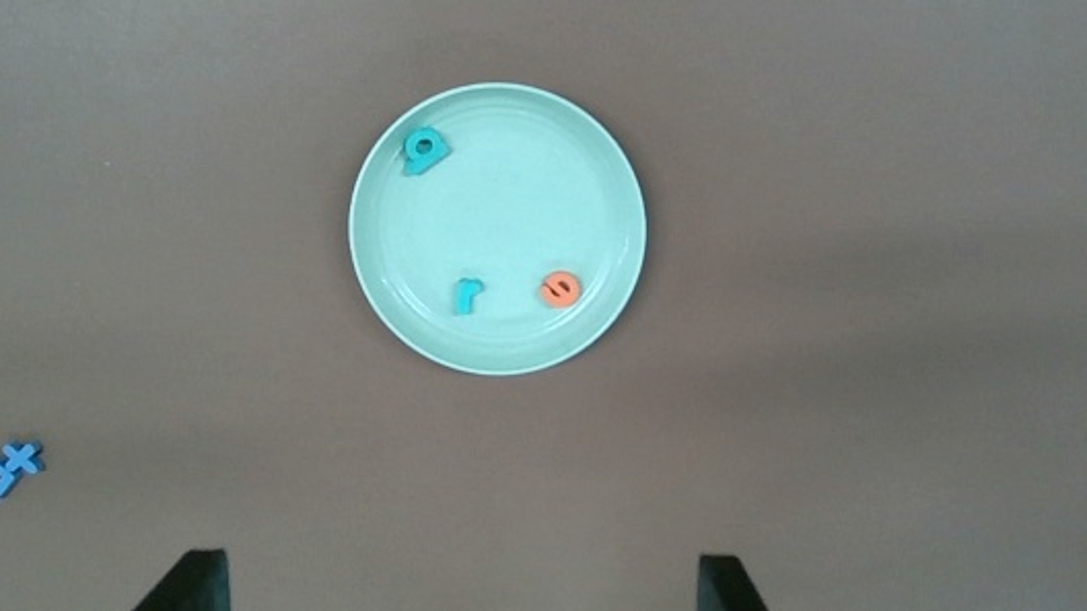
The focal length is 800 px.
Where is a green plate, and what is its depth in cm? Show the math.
Pixel: (497, 229)
Edge pixels: (348, 229), (647, 229)
Size in the image = 647 - 348 = 299 px
Real size ≈ 20.1 cm
Distance from the camera = focal length × real size / size in the image = 800 × 20.1 / 299 = 53.8 cm
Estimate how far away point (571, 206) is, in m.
0.55
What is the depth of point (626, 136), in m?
0.54
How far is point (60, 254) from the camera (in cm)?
57.0
